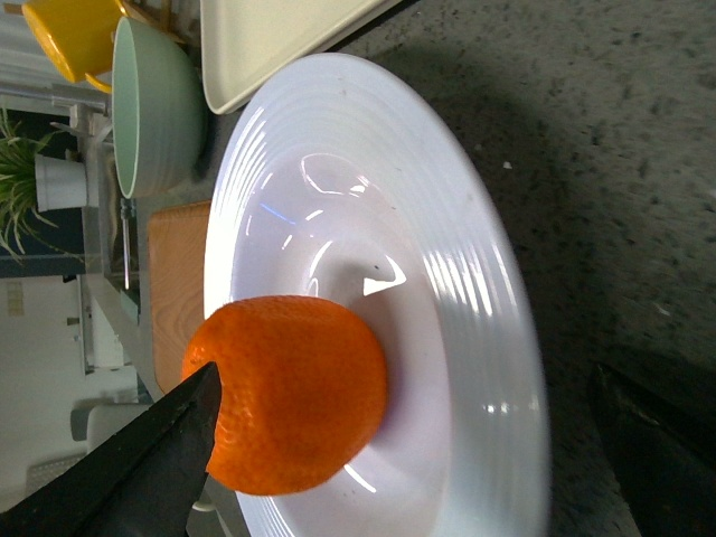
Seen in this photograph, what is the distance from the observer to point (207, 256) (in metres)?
0.244

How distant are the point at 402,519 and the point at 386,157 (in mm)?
124

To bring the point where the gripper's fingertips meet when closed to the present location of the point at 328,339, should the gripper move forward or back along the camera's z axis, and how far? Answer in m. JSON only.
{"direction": "forward", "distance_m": 0.050}

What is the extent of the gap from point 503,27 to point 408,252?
0.235ft

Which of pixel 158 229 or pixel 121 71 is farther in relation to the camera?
pixel 158 229

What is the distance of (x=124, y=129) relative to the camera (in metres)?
0.377

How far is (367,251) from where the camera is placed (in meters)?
0.174

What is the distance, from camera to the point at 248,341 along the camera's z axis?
140 millimetres

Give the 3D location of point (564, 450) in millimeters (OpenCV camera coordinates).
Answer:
(54, 46, 116)

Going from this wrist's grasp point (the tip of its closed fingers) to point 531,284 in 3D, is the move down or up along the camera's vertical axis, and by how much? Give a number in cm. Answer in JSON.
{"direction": "up", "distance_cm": 2.0}

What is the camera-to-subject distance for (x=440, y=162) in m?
0.100

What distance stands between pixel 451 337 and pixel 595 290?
0.122ft

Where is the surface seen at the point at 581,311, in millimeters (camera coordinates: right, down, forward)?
(55, 9, 110)

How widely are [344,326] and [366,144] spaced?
0.211ft

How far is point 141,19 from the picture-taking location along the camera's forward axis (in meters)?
0.392

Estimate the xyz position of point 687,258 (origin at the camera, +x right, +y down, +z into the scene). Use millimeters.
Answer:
(67, -3, 90)

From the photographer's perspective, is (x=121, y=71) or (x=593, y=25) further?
(x=121, y=71)

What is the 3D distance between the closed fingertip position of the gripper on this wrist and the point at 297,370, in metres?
0.047

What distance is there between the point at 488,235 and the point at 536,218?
35 millimetres

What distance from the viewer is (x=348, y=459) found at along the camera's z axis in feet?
0.508

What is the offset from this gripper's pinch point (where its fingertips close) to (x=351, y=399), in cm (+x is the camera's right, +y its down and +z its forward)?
(-1.0, 1.9, 4.5)

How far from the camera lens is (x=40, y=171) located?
133.9cm

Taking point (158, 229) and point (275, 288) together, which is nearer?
point (275, 288)

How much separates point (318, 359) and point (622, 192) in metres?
0.096

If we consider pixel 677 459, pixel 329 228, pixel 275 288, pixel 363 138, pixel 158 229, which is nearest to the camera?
pixel 677 459

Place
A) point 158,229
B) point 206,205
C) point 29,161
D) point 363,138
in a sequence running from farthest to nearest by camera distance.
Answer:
point 29,161 → point 158,229 → point 206,205 → point 363,138

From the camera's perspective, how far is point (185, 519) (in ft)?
0.281
